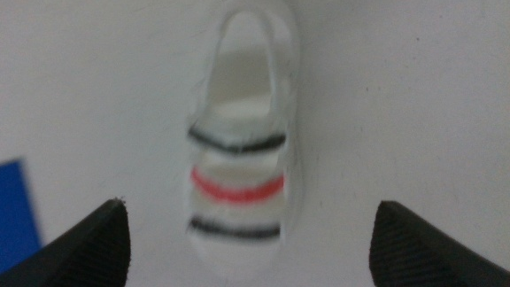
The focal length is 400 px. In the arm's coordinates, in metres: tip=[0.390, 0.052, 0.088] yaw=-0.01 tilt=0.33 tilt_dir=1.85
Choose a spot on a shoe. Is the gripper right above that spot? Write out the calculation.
Shoe: at (243, 145)
Going straight down, the gripper lands at: (251, 204)
Offset right in the picture ≈ -0.004 m
Offset up in the picture ≈ 0.023 m
Picture right, in the arm's axes = (cos(yaw), sin(yaw)) = (cos(-0.01), sin(-0.01)) = (1.000, -0.010)
Picture up, in the arm's axes = (-sin(yaw), cos(yaw)) = (0.010, 1.000)
Move = offset right * picture right + offset up * picture up = -0.004 * (1.000, -0.010) + 0.023 * (0.010, 1.000) = (-0.004, 0.023) m
Goal = tip + move = (0.390, 0.052) + (-0.004, 0.023) = (0.386, 0.075) m
Length of the move = sqrt((-0.004)^2 + 0.023^2) = 0.023 m
Lined up (within 0.02 m)? 0.023 >= 0.02, so no
